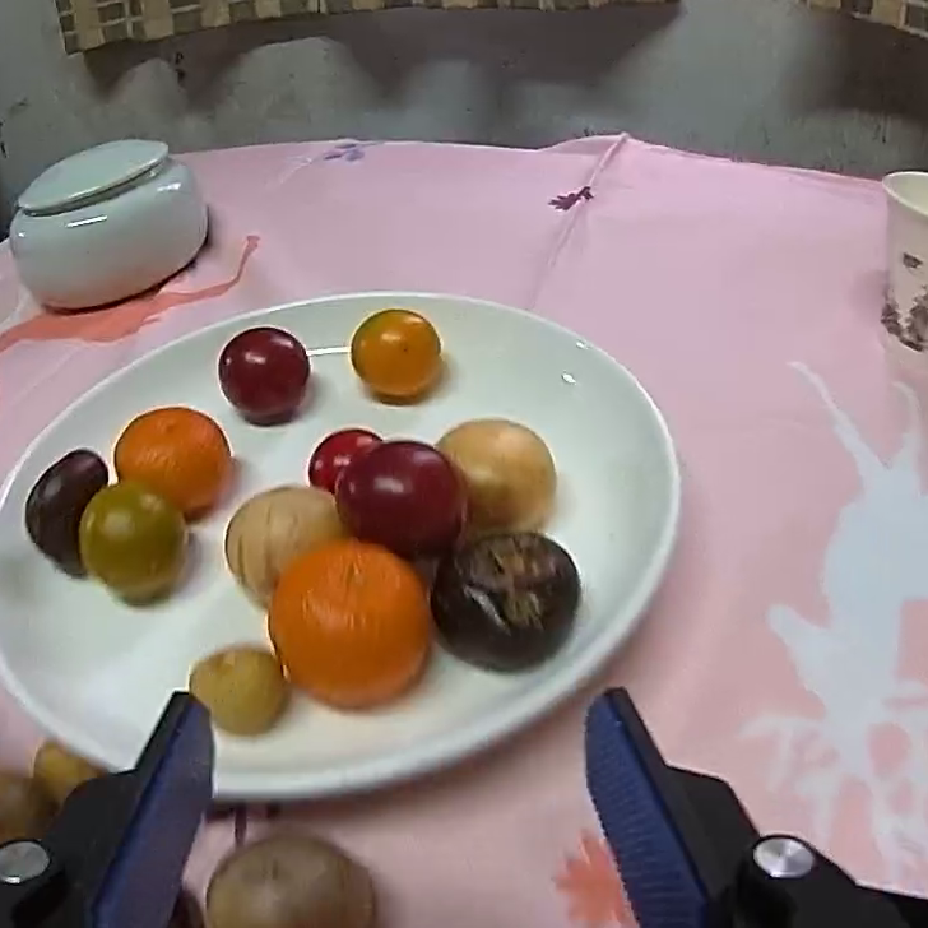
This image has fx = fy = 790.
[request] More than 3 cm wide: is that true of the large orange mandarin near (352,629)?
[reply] yes
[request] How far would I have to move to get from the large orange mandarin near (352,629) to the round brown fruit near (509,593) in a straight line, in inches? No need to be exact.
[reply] 2 in
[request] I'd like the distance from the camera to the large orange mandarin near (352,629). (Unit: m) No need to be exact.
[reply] 0.21 m
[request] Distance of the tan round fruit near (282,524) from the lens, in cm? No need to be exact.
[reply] 24 cm
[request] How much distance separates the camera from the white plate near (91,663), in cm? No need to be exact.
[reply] 25 cm
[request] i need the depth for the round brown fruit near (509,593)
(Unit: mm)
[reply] 220 mm
